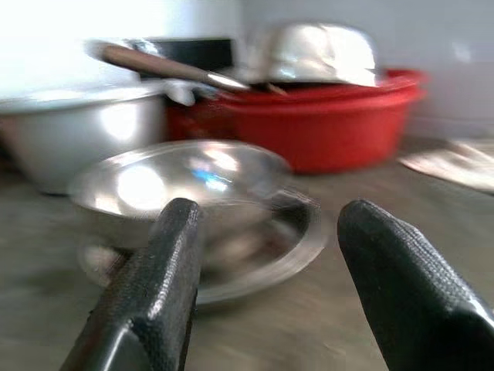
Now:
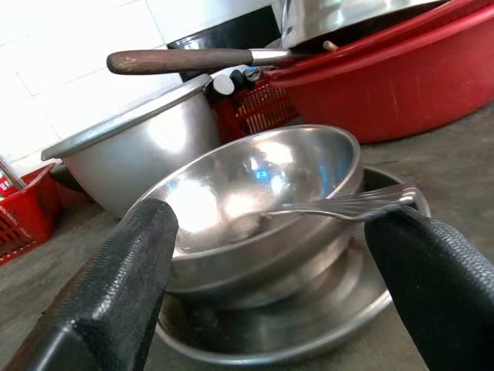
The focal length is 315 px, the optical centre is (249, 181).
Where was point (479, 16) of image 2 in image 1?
[376, 103]
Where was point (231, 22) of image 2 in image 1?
[194, 43]
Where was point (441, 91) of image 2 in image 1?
[346, 147]
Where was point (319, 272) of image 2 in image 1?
[241, 249]
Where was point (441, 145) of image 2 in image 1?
[339, 186]
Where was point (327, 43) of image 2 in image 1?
[275, 88]
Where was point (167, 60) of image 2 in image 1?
[148, 62]
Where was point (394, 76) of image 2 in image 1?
[317, 126]
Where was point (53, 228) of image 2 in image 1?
out of view
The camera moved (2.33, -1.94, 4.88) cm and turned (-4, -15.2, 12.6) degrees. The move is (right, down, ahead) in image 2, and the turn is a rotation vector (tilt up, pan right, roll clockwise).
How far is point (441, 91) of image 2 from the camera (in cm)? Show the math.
In image 1: (346, 147)
Lens distortion: small
With the camera's turn undone = (346, 147) rotated by (4, 15.2, -12.6) degrees = (435, 85)
Shift in x = 435 - 441 = -6 px, too small to triangulate
Depth by eye ≈ 26.5 cm
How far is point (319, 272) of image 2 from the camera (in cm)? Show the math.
In image 1: (241, 249)
Lens distortion: small
With the camera's turn undone = (241, 249) rotated by (4, 15.2, -12.6) degrees = (338, 219)
Shift in y = 219 - 272 = -53 px
Pixels from centre = 219 - 181 = 38 px
Depth = (focal length * move down - pixels from centre * move ahead) / shift = (315 * (-1.94) - 38 * 4.88) / (-53) = (-611.1 - 185.44) / (-53) = -796.54 / (-53) = 15.0 cm
